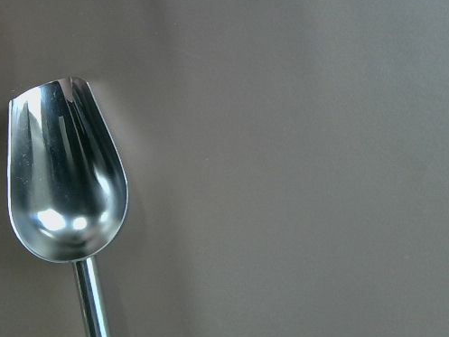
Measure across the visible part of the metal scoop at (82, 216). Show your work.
Real size ≈ 9.3 cm
Edges: (9, 216), (125, 216)
Size in the image = 125 - 9 = 116 px
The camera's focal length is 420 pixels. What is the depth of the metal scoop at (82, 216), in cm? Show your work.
Depth = focal length × real size / size in the image = 420 × 9.3 / 116 = 33.7 cm
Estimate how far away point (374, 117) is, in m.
0.325
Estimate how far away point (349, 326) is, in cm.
33.5
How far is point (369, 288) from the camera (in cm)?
33.2
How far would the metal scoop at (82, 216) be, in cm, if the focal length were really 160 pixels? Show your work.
Depth = focal length × real size / size in the image = 160 × 9.3 / 116 = 12.8 cm
